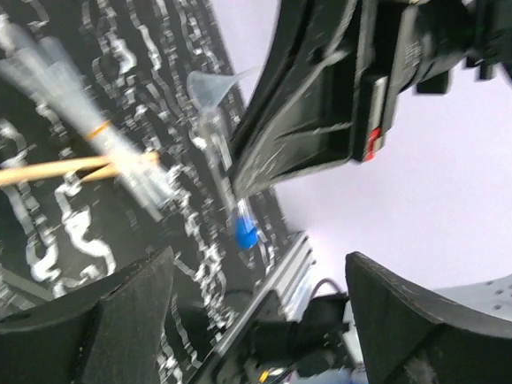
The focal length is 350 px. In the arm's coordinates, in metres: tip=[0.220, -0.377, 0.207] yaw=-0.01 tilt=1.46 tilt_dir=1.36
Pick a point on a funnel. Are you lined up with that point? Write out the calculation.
Funnel: at (207, 88)
Spot straight below the gripper: (14, 305)
Gap right in the image ≈ 0.152 m
Gap up in the image ≈ 0.344 m
Image right, in the arm's axes = (cos(yaw), sin(yaw)) = (cos(-0.01), sin(-0.01)) = (1.000, -0.010)
Image up, in the arm's axes = (-sin(yaw), cos(yaw)) = (0.010, 1.000)
Move = gap right × image right + gap up × image up = 0.152 × (1.000, -0.010) + 0.344 × (0.010, 1.000) = (0.155, 0.342) m
New position = tip + move = (0.220, -0.377) + (0.155, 0.342) = (0.375, -0.035) m
Distance to move = √(0.155² + 0.342²) = 0.375 m
Lined up (within 0.02 m)? 0.375 ≥ 0.02, so no
